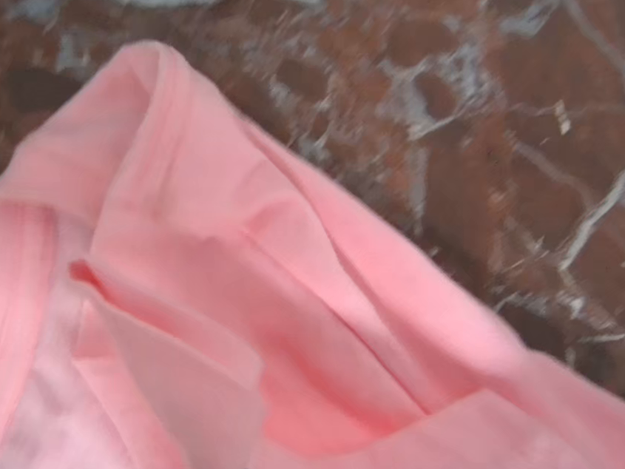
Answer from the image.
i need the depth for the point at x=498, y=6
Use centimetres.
21.4
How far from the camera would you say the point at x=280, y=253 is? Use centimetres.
16.9
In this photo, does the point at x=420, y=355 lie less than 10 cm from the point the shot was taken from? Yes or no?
no
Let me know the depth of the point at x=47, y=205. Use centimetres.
14.1
